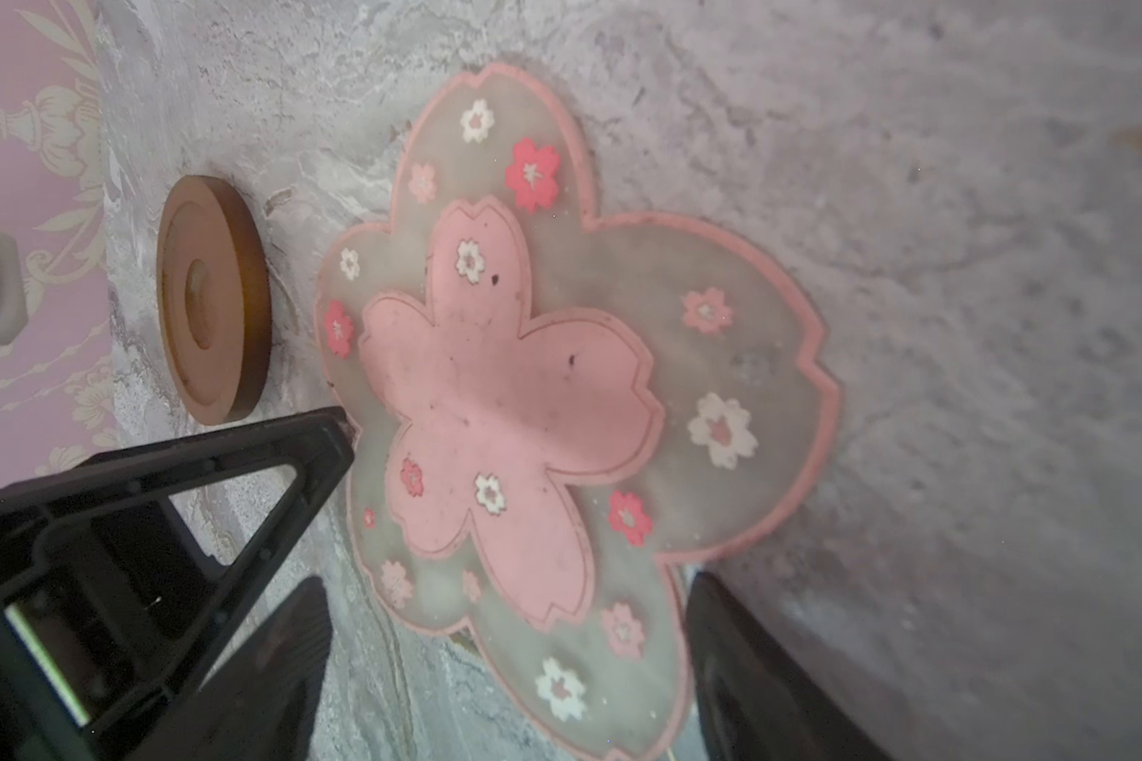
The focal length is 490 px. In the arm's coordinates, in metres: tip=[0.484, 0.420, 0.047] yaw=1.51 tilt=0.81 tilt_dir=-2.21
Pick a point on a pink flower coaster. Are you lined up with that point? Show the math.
Pink flower coaster: at (526, 391)
Going straight down, the gripper lands at: (569, 551)
Error right in the picture ~ -0.011 m
Error up in the picture ~ 0.034 m
Picture right, in the arm's axes = (cos(yaw), sin(yaw)) = (cos(1.51), sin(1.51)) = (0.061, 0.998)
Picture up, in the arm's axes = (-sin(yaw), cos(yaw)) = (-0.998, 0.061)
Move = error right * picture right + error up * picture up = -0.011 * (0.061, 0.998) + 0.034 * (-0.998, 0.061) = (-0.035, -0.009) m
Target = tip + move = (0.484, 0.420) + (-0.035, -0.009) = (0.449, 0.411) m
Distance to move = sqrt((-0.035)**2 + (-0.009)**2) = 0.036 m
Lined up (within 0.02 m)? 0.036 >= 0.02, so no
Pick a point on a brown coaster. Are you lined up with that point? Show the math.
Brown coaster: at (214, 301)
Going straight down, the gripper lands at: (569, 551)
Error right in the picture ~ -0.189 m
Error up in the picture ~ 0.053 m
Picture right, in the arm's axes = (cos(yaw), sin(yaw)) = (cos(1.51), sin(1.51)) = (0.061, 0.998)
Picture up, in the arm's axes = (-sin(yaw), cos(yaw)) = (-0.998, 0.061)
Move = error right * picture right + error up * picture up = -0.189 * (0.061, 0.998) + 0.053 * (-0.998, 0.061) = (-0.064, -0.185) m
Target = tip + move = (0.484, 0.420) + (-0.064, -0.185) = (0.420, 0.235) m
Distance to move = sqrt((-0.064)**2 + (-0.185)**2) = 0.196 m
Lined up (within 0.02 m)? 0.196 >= 0.02, so no
